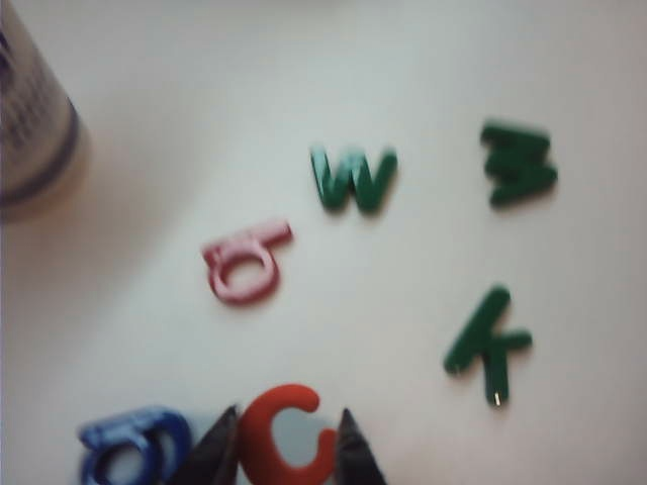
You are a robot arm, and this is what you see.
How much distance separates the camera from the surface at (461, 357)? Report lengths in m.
approximately 0.141m

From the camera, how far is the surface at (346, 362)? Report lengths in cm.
approximately 14.8cm

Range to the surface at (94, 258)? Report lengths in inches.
approximately 6.6in

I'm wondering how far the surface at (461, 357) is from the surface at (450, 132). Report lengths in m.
approximately 0.087m

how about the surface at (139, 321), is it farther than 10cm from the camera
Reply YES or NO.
YES

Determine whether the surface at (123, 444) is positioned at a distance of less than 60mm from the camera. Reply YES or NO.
NO

